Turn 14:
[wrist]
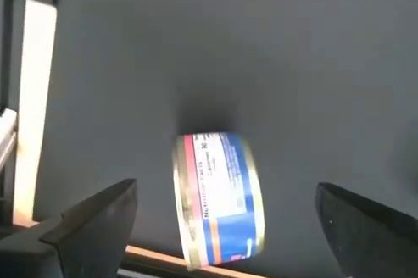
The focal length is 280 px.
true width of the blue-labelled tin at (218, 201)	45 mm
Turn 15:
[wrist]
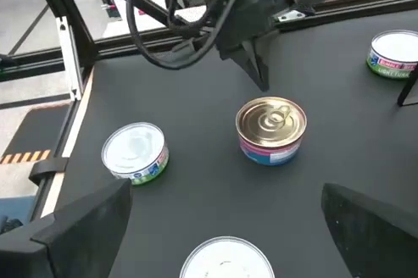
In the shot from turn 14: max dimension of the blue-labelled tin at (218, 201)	75 mm
